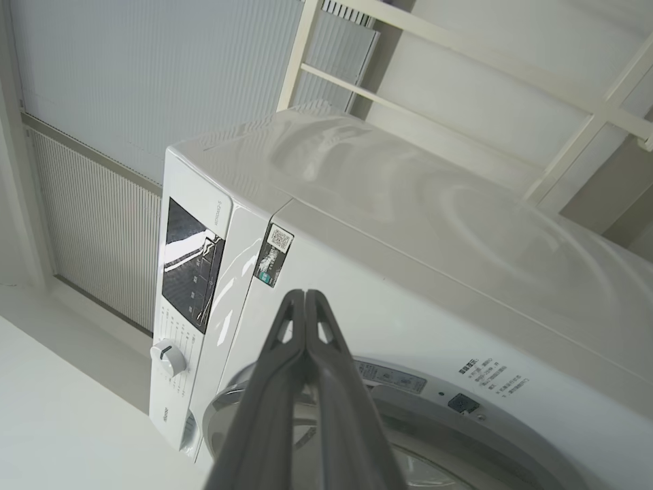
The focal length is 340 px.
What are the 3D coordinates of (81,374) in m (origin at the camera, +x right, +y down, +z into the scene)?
(-1.171, 0.623, 1.481)

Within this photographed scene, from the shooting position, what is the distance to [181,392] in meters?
0.503

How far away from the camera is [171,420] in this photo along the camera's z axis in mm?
571

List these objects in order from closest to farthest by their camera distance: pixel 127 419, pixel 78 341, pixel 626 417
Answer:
1. pixel 626 417
2. pixel 127 419
3. pixel 78 341

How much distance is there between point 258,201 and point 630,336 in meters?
0.380

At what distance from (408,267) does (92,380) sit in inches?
70.25

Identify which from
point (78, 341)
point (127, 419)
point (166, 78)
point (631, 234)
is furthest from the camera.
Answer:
point (78, 341)

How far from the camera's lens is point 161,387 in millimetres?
531

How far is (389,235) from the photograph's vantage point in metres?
0.331

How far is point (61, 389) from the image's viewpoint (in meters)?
1.410

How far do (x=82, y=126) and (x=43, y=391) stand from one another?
1263 millimetres

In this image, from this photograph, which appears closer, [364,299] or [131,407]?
[364,299]

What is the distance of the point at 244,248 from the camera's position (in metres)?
0.316

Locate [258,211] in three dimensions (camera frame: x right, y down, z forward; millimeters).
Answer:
(-61, -29, 292)

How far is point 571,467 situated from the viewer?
0.970 ft

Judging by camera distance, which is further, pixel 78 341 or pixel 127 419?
pixel 78 341

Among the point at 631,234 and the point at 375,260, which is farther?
the point at 631,234

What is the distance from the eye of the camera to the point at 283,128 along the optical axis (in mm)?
460

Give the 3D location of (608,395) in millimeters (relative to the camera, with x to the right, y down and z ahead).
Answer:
(215, 115, 267)

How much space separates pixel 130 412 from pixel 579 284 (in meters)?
1.730

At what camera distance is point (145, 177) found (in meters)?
1.574

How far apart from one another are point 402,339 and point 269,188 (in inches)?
7.25

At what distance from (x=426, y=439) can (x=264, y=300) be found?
0.185m
